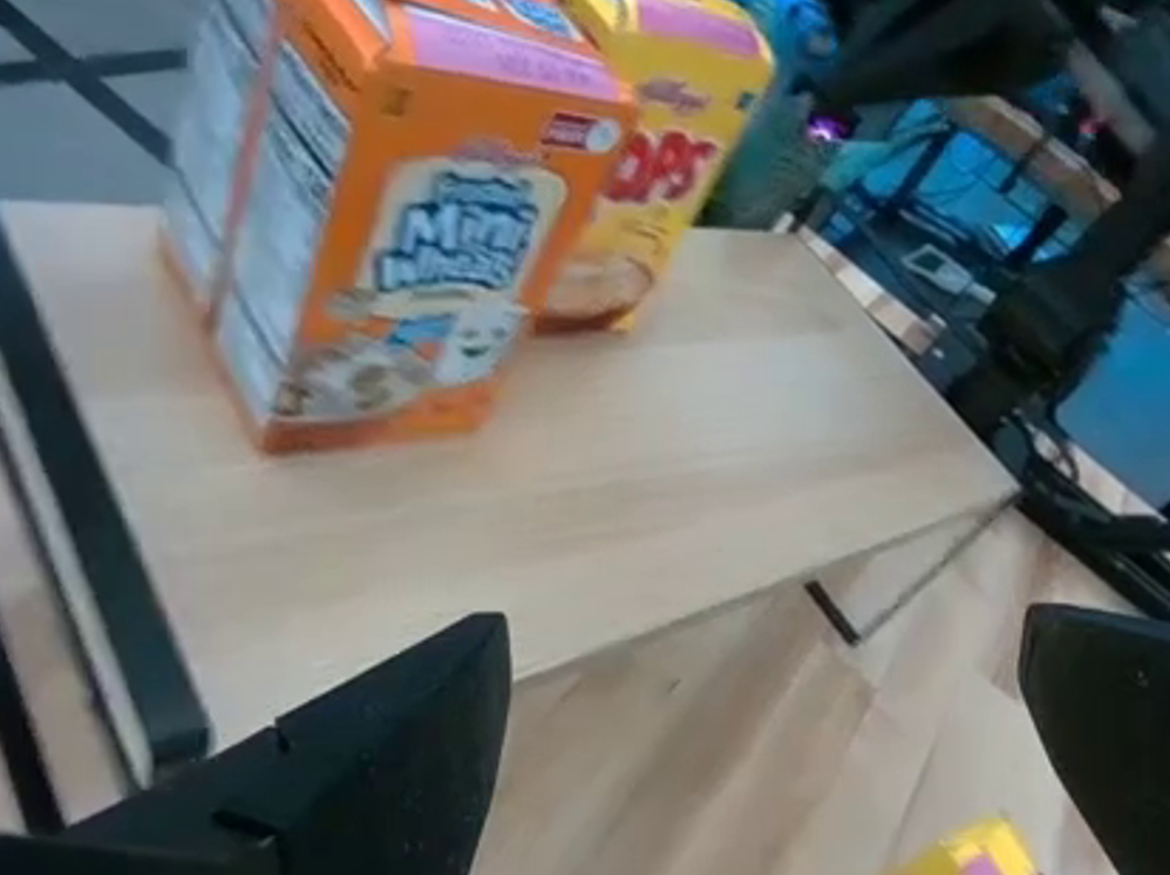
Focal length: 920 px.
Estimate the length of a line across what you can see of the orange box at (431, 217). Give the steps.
Actual size ≈ 8.5 cm
Edge pixels: (237, 181), (574, 245)
Size in the image = sqrt((574 - 237)^2 + (245 - 181)^2) = 343 px
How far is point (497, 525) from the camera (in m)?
0.28
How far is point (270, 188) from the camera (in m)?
0.22
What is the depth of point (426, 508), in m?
0.27
